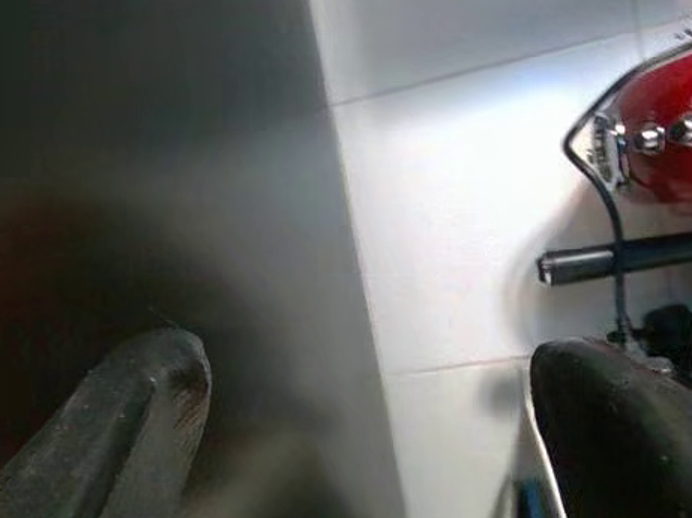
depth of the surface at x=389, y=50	61.3 cm.
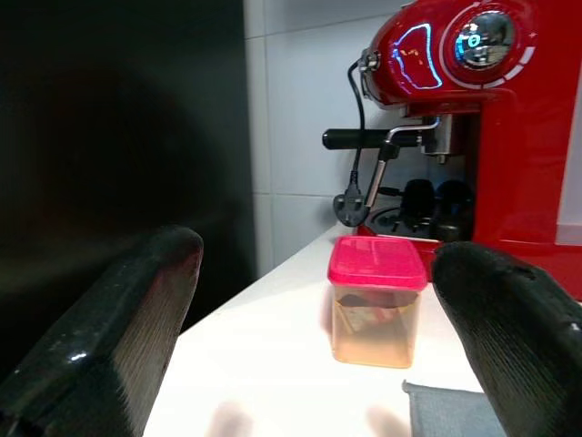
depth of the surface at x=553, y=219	32.8 cm.
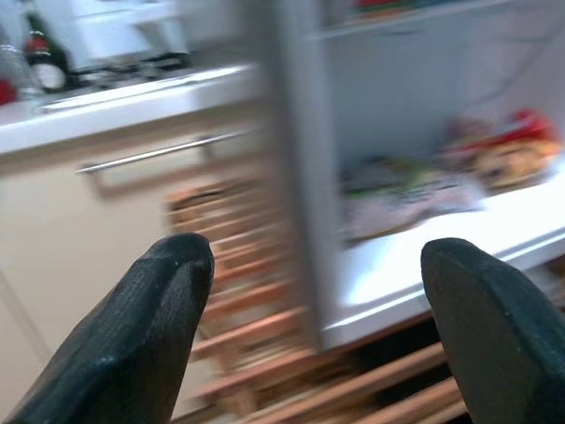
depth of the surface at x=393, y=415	26.1 cm.
